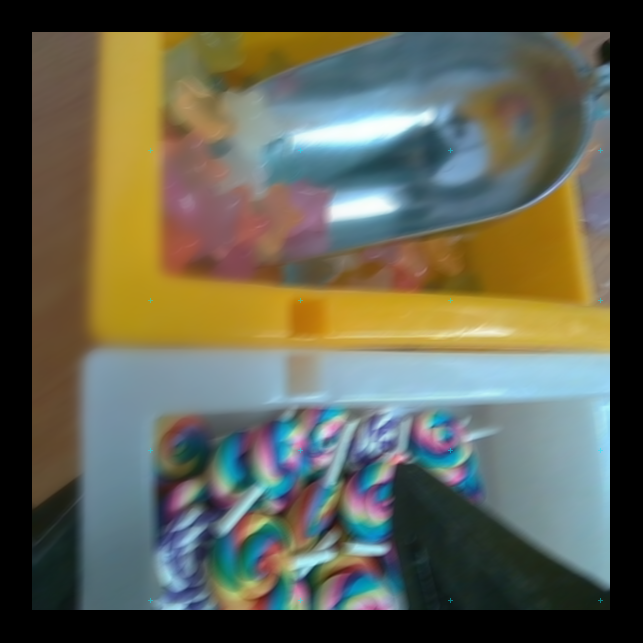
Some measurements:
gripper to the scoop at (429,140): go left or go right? Right.
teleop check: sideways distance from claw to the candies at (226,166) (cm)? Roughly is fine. 1 centimeter left.
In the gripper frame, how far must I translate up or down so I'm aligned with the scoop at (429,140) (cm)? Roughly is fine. It's 6 centimeters up.
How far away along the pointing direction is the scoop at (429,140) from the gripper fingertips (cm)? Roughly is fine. Roughly 8 centimeters ahead of the tips.
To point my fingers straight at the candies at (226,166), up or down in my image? Up.
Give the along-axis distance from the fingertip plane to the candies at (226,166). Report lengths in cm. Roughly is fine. Looks like 7 centimeters.
